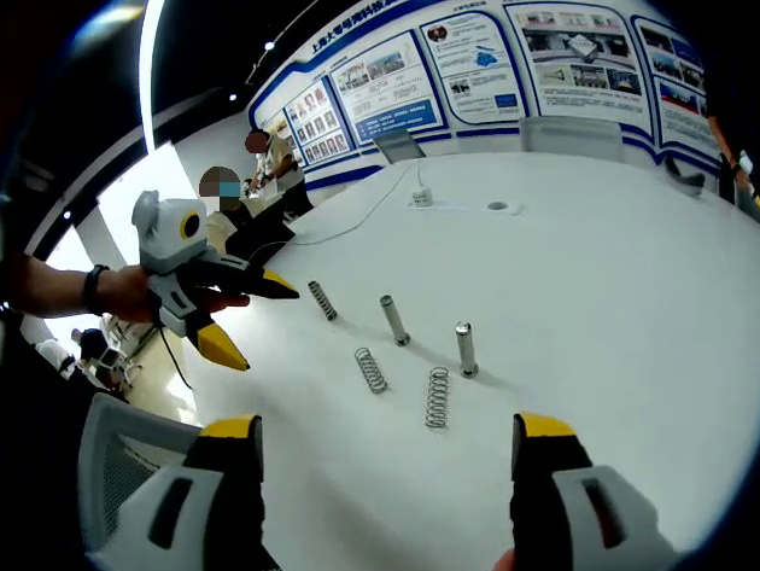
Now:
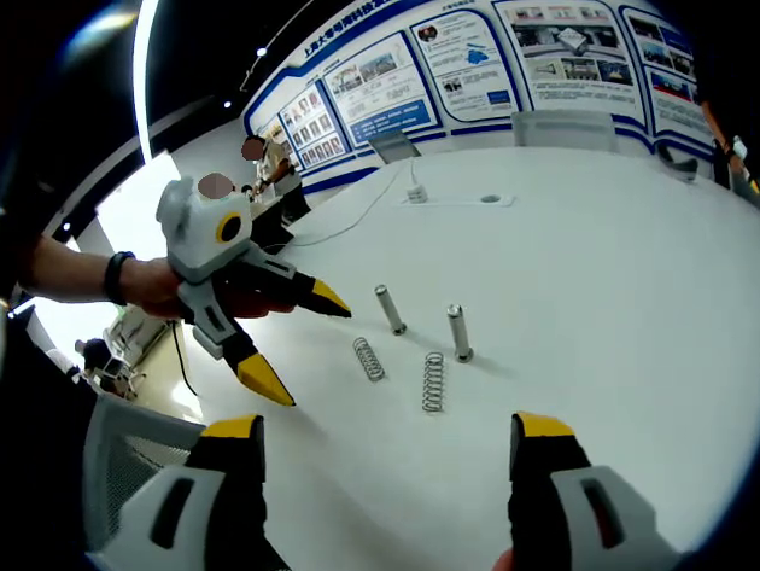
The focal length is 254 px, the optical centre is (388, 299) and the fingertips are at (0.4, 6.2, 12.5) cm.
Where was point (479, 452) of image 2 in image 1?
[481, 468]
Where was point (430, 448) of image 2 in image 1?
[432, 464]
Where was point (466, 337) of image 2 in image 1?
[472, 353]
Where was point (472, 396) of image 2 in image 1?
[476, 412]
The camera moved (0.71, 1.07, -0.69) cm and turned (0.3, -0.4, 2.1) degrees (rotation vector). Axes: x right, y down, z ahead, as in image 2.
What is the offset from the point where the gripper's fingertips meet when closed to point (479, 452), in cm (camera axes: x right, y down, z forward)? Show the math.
Match in image 1: (481, 468)
Lens distortion: too large to triangulate
Depth by eye ≈ 14.6 cm
Right of the camera ≈ 6.3 cm
Down from the camera ≈ 10.7 cm
From the fingertips = (right, down, depth) − fingertips = (6.3, 10.7, 14.6) − (0.4, 6.2, 12.5) = (5.9, 4.5, 2.1) cm
Between the fingers? no
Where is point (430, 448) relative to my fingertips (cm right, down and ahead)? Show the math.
Match in image 1: (432, 464)
Lens distortion: too large to triangulate
Depth by eye ≈ 16.1 cm
Right of the camera ≈ 3.0 cm
Down from the camera ≈ 10.9 cm
From the fingertips = (right, down, depth) − fingertips = (3.0, 10.9, 16.1) − (0.4, 6.2, 12.5) = (2.6, 4.7, 3.6) cm
Between the fingers? no
